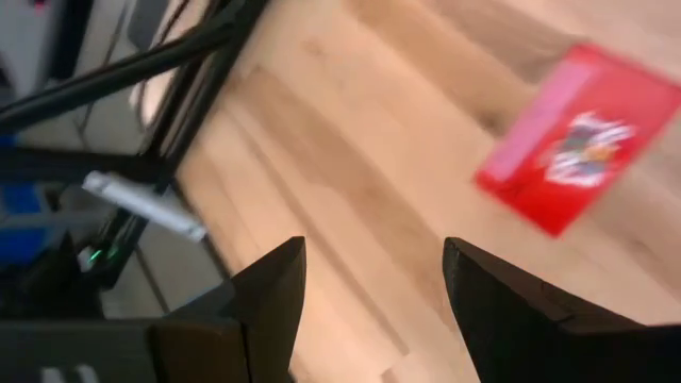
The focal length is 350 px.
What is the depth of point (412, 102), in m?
0.30
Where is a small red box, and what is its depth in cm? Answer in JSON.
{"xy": [607, 104], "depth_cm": 13.1}
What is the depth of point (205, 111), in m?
0.45
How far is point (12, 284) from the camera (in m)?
0.49
